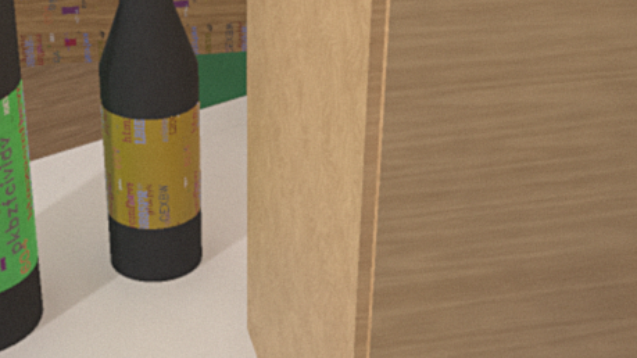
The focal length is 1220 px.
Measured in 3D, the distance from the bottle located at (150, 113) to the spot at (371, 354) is twenty-nine centimetres.
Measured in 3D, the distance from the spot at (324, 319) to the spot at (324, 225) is five centimetres.
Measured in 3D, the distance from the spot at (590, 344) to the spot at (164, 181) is thirty-two centimetres.
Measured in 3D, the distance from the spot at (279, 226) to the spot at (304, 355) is seven centimetres.
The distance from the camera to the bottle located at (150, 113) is seventy-two centimetres.
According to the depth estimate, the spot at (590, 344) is fifty-one centimetres from the camera.
